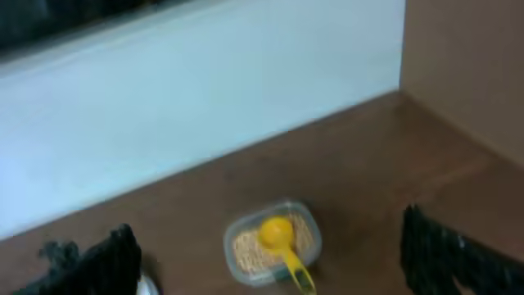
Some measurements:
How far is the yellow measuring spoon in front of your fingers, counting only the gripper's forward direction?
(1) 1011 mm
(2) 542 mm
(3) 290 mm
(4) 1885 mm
3
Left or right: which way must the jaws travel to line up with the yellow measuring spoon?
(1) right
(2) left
1
